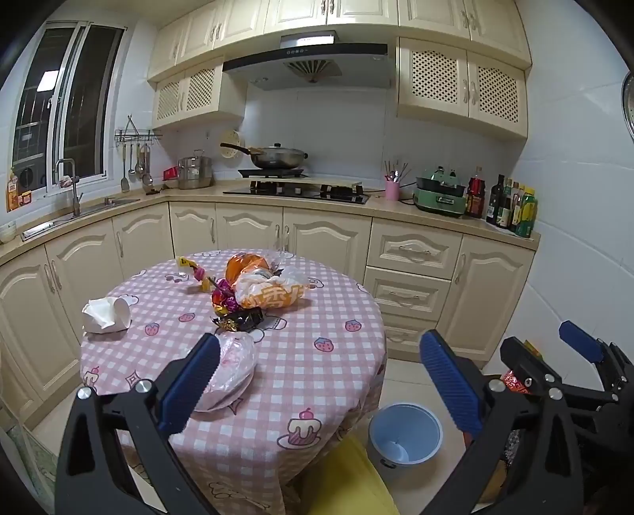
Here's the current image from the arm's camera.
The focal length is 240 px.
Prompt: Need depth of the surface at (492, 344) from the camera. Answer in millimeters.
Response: approx. 1016 mm

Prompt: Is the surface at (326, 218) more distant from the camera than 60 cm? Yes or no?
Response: yes

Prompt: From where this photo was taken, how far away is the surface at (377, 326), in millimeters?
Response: approx. 378 mm

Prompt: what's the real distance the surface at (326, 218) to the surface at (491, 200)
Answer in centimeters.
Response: approx. 87 cm

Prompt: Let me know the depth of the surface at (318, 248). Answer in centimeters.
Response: approx. 111 cm

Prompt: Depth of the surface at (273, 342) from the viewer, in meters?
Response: approx. 0.33 m

